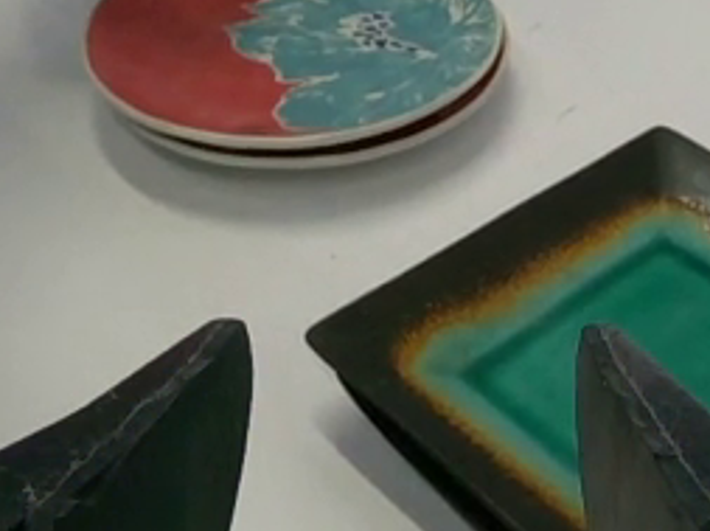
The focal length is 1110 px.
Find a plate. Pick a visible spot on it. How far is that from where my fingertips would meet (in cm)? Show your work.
Where the fingertips would meet: pixel (407, 350), depth ≈ 14.9 cm
Plate: pixel (304, 40), depth ≈ 59.6 cm
Ahead = object depth − fingertip depth = 59.6 − 14.9 = 44.7 cm
Right of the fingertips ≈ -7.3 cm
Down from the fingertips ≈ -11.0 cm
Distance = √(ahead² + right² + down²) = √(44.7² + (-7.3)² + (-11.0)²) = 46.6 cm
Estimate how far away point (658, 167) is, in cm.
48.6
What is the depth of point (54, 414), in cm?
41.7
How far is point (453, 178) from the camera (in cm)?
53.0
